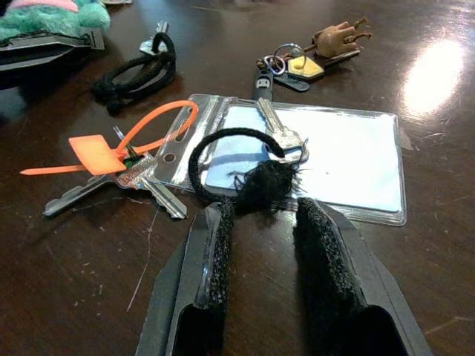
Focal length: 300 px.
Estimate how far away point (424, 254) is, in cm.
10.8
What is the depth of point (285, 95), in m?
0.177
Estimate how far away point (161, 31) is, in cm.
22.8
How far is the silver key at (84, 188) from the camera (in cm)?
12.6
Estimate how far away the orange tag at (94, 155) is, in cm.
13.1
